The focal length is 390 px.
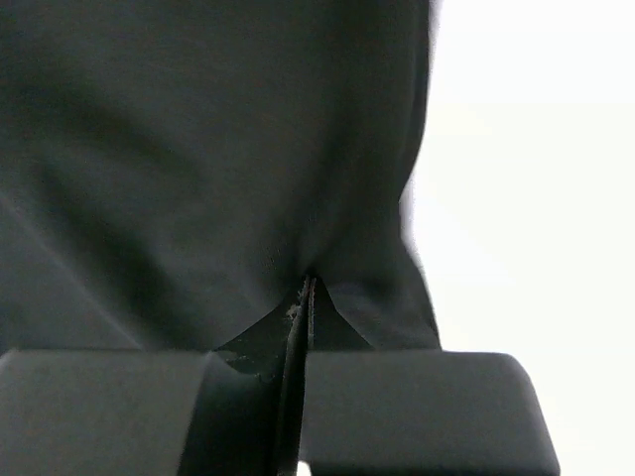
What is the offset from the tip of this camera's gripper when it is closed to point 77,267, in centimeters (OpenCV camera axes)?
(-9.6, -0.6, 0.9)

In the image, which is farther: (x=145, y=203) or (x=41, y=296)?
(x=41, y=296)

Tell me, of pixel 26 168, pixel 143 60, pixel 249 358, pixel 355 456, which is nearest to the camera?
pixel 355 456

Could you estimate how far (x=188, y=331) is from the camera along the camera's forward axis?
174 mm

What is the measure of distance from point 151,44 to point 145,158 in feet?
0.12

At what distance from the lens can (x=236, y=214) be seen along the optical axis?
0.445 ft

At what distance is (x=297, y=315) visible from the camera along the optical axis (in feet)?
0.34

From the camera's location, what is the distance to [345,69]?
0.336 feet

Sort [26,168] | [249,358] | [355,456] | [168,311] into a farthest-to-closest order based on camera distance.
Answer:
1. [168,311]
2. [26,168]
3. [249,358]
4. [355,456]

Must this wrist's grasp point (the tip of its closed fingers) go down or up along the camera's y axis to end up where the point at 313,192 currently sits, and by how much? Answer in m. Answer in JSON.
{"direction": "up", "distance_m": 0.033}

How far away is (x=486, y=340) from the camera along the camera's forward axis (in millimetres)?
159

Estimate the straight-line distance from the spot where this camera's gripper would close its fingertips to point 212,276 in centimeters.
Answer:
4.0

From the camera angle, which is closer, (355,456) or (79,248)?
(355,456)

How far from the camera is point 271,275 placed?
14.9cm

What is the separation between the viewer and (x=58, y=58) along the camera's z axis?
112 millimetres

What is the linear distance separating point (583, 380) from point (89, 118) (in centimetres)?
21.6

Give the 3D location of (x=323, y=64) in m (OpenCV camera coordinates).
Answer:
(-0.001, -0.045, 0.103)

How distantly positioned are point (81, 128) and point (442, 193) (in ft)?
0.38

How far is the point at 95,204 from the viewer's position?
0.466 ft

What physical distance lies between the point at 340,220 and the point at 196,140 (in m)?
0.05

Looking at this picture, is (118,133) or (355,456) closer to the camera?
(355,456)

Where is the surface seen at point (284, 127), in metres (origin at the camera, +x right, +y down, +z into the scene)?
(-0.012, -0.032, 0.115)

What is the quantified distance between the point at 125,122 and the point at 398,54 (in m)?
0.09

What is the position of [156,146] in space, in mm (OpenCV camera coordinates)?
(-55, -29, 125)

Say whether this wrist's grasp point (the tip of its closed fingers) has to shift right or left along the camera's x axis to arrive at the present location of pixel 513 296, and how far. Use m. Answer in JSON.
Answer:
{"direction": "right", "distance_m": 0.073}

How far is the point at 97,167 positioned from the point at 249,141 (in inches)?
2.23

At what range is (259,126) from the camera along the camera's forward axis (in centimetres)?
11.6
